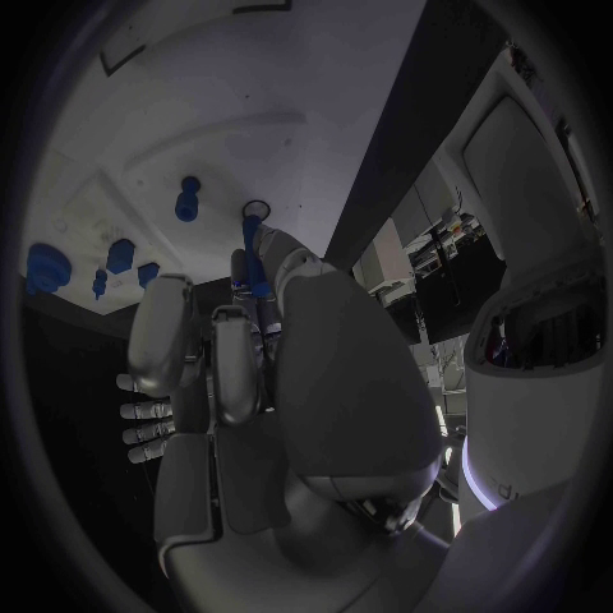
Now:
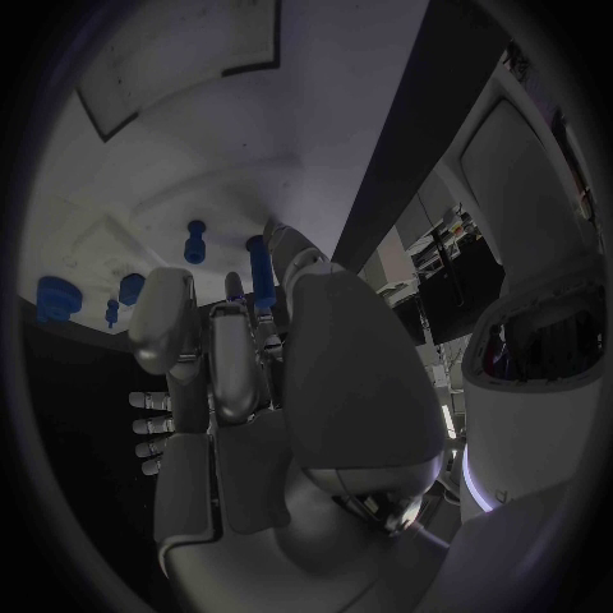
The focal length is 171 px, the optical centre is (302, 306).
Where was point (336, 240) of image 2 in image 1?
[336, 220]
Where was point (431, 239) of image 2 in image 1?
[429, 238]
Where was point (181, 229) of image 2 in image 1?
[175, 186]
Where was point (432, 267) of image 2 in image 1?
[428, 268]
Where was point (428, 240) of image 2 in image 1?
[426, 239]
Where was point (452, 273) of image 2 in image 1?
[450, 273]
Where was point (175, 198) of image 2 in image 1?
[171, 150]
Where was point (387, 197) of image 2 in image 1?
[391, 175]
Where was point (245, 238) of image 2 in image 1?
[242, 202]
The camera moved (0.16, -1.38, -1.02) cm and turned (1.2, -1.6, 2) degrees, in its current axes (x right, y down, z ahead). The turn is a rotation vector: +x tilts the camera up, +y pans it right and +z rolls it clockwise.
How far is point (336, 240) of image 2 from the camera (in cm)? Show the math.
Match in image 1: (336, 220)
Lens distortion: too large to triangulate
Estimated depth ≈ 17.9 cm
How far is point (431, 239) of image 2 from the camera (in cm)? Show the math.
Match in image 1: (429, 238)
Lens distortion: too large to triangulate
Estimated depth ≈ 80.1 cm
